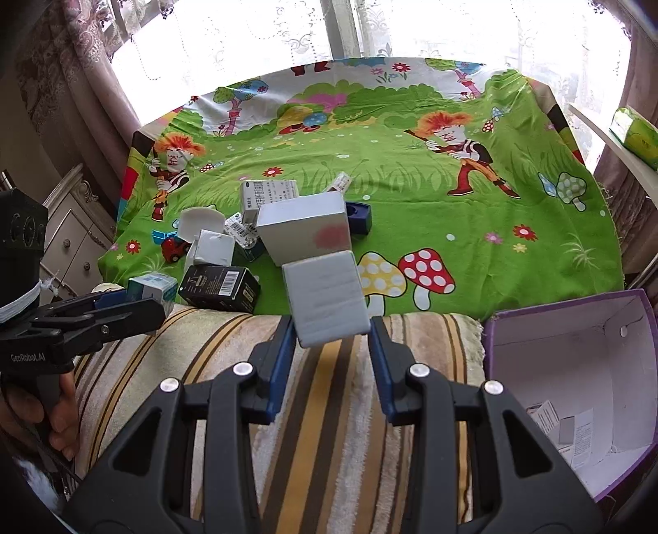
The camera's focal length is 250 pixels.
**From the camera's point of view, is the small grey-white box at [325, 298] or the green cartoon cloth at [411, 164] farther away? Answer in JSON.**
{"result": "green cartoon cloth"}

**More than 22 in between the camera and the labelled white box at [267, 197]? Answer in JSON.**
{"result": false}

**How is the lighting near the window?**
Very bright and overexposed

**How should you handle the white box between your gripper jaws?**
Grip it gently but firmly by its opposite sides so it isn't crushed or dropped.

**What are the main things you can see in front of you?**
Small boxes, a cartoon-print cloth, a striped cushion, an open bin, curtains

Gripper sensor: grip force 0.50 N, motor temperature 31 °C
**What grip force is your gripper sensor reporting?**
0.50 N

